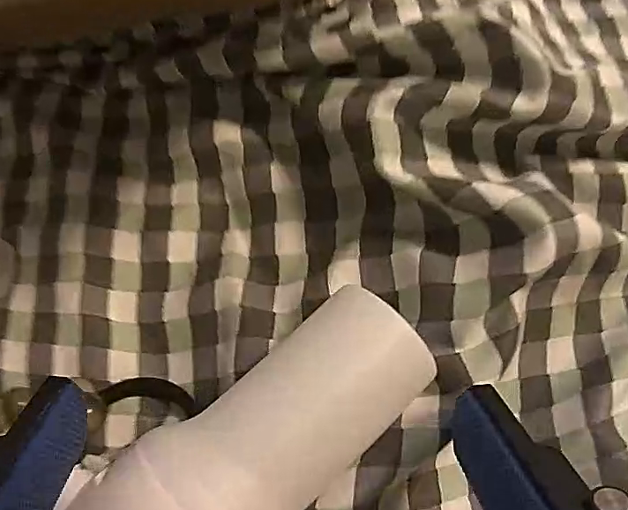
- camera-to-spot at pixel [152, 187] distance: 17.5 centimetres
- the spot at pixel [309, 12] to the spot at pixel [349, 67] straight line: 3.6 centimetres
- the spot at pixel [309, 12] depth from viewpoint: 17.9 centimetres
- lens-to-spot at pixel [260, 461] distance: 10.4 centimetres
